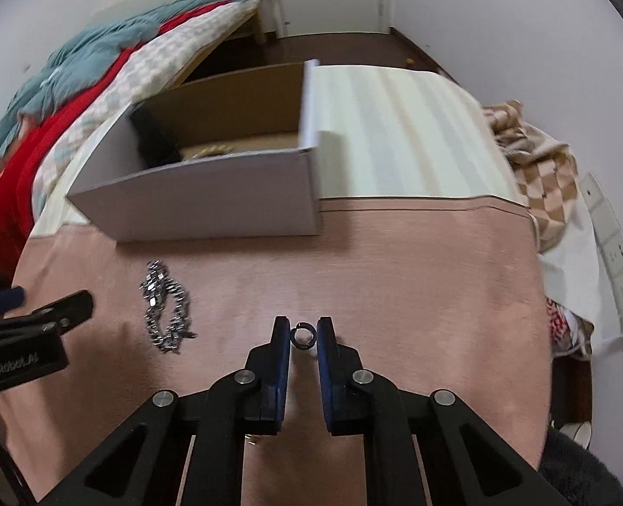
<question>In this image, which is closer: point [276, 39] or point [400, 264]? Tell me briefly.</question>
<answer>Point [400, 264], by the look of it.</answer>
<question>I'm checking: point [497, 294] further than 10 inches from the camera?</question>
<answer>no</answer>
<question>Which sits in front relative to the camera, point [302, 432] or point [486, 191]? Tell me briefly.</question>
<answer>Should be point [302, 432].</answer>
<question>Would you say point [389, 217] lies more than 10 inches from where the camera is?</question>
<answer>no</answer>
